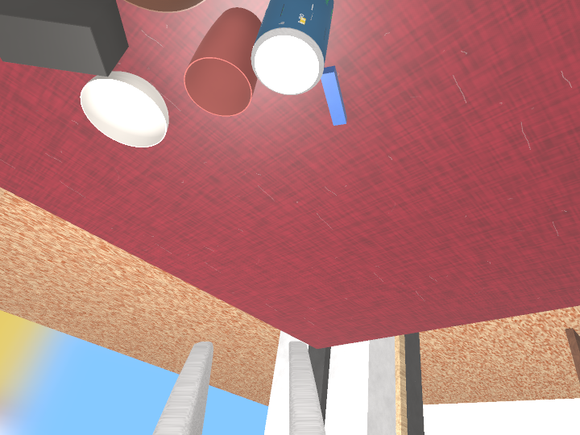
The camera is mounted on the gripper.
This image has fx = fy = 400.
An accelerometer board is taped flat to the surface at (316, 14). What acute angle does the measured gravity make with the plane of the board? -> about 0°
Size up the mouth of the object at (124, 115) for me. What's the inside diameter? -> about 11.0 cm
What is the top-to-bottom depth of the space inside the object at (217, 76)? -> about 10.5 cm
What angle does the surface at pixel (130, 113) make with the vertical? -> about 50°
